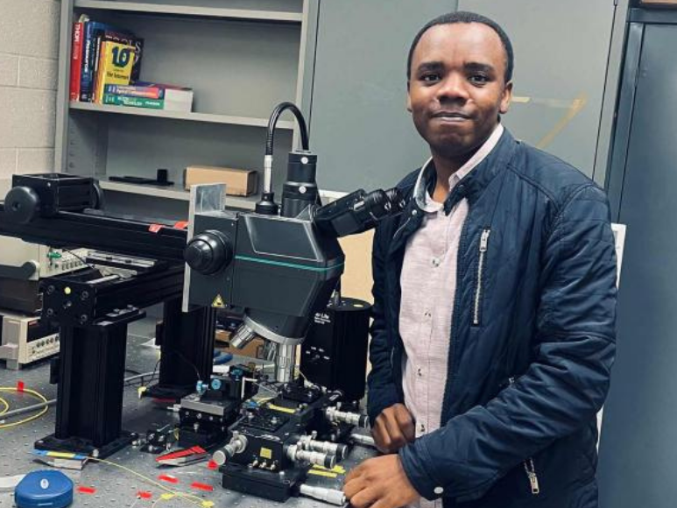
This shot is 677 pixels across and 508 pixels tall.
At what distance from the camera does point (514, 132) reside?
233cm

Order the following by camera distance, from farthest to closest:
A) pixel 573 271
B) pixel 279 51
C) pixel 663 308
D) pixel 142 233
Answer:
pixel 279 51 > pixel 663 308 > pixel 142 233 > pixel 573 271

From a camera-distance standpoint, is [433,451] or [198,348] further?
[198,348]

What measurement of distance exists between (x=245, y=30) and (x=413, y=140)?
903 mm

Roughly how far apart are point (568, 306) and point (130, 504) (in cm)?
73

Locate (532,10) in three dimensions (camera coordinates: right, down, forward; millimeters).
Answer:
(570, -713, 2279)

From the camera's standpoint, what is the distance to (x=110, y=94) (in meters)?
2.89

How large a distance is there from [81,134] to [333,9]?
1.15 meters

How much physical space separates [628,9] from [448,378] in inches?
57.8

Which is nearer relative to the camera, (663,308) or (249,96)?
(663,308)

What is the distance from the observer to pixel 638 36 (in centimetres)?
233

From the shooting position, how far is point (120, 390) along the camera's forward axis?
1.40 m

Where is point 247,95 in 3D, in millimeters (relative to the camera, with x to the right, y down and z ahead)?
(-355, -616, 3013)

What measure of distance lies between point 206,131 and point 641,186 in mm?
1643

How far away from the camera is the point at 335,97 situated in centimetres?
258

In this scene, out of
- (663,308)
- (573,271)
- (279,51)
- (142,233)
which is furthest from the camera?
(279,51)

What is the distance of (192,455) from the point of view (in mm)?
1330

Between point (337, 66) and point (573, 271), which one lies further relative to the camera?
point (337, 66)

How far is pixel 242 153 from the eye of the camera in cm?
304

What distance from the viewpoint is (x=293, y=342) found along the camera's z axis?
4.21 feet

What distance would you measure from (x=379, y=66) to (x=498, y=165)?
1.31 meters

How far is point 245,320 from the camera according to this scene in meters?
1.29

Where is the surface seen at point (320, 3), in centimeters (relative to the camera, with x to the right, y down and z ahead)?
(-6, -82, 255)
